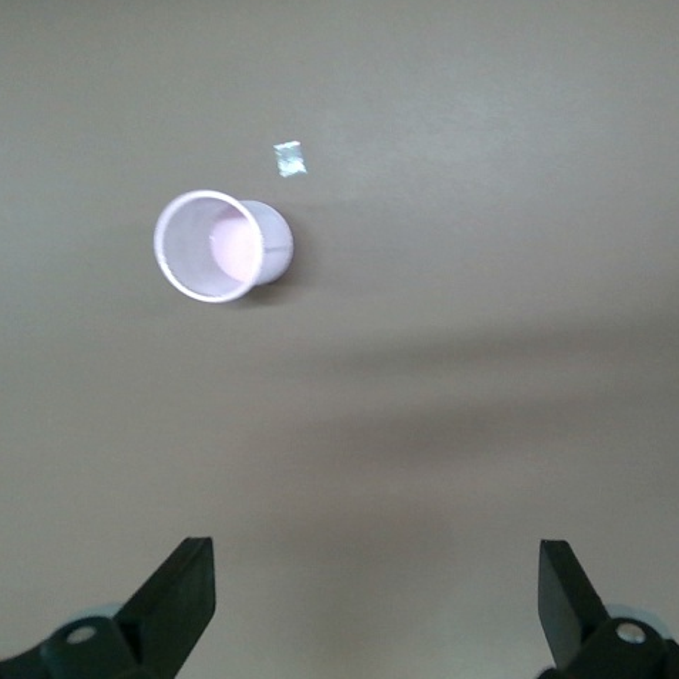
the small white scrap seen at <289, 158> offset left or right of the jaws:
Left by 11 cm.
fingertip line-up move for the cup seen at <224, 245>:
Left by 18 cm and up by 13 cm.
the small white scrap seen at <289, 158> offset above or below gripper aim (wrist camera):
Up by 21 cm.
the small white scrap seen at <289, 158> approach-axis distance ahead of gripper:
38 cm.
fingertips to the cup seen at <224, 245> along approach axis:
39 cm.
